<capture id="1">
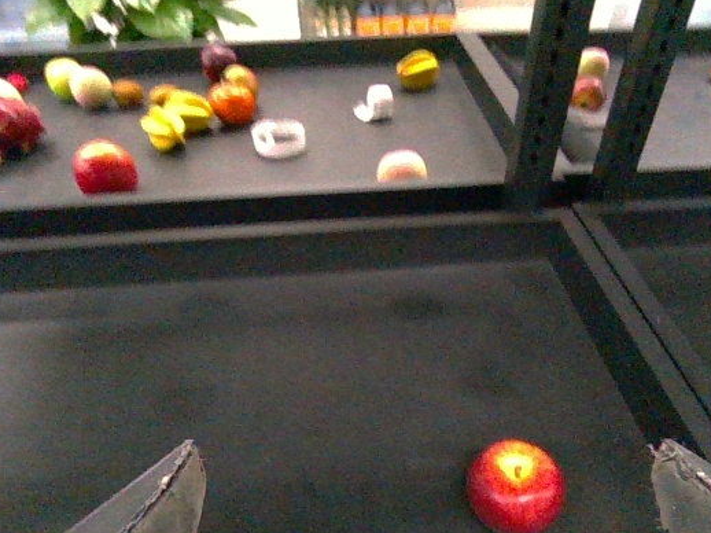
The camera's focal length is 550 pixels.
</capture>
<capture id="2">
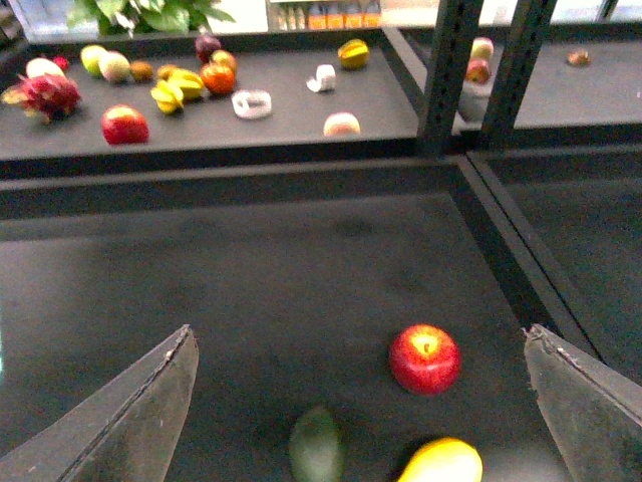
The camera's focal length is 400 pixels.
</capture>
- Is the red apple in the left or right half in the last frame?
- Right
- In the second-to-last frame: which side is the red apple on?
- Right
